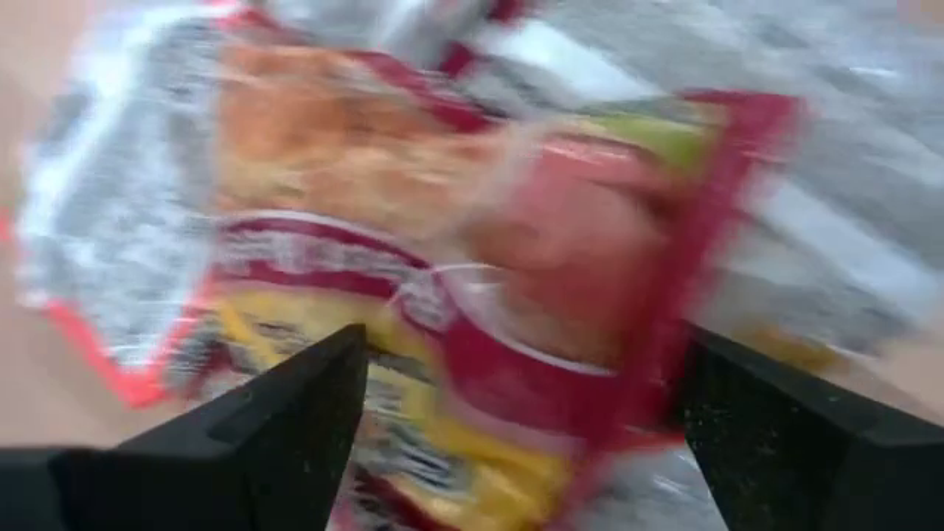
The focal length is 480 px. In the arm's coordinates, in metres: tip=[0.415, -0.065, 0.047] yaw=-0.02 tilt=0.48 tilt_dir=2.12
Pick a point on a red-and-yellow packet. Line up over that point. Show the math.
Red-and-yellow packet: pixel (487, 280)
Where the gripper would land: (514, 346)
Gap right in the image: about -0.001 m
Gap up in the image: about 0.014 m
Image right, in the arm's axes = (cos(yaw), sin(yaw)) = (cos(-0.02), sin(-0.02)) = (1.000, -0.020)
Image up, in the arm's axes = (-sin(yaw), cos(yaw)) = (0.020, 1.000)
Move = gap right * image right + gap up * image up = -0.001 * (1.000, -0.020) + 0.014 * (0.020, 1.000) = (-0.001, 0.014) m
Target = tip + move = (0.415, -0.065) + (-0.001, 0.014) = (0.414, -0.051) m
Distance to move = sqrt((-0.001)^2 + 0.014^2) = 0.014 m
Lined up before moving (within 0.02 m)? 0.014 < 0.02, so yes
